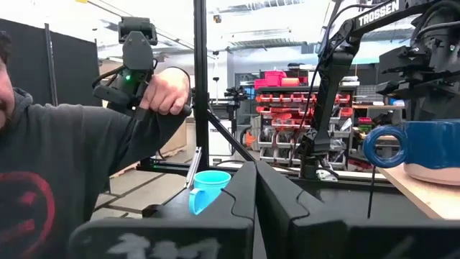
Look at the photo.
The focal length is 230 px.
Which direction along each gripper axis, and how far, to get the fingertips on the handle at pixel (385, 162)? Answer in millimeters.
right 210 millimeters; down 102 millimeters; forward 198 millimeters
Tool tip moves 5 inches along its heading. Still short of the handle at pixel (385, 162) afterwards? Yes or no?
yes
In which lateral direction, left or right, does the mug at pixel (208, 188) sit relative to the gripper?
left
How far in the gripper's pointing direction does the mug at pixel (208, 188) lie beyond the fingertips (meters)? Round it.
0.33 meters
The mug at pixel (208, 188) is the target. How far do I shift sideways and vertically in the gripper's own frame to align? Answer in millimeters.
left 60 millimeters; down 237 millimeters
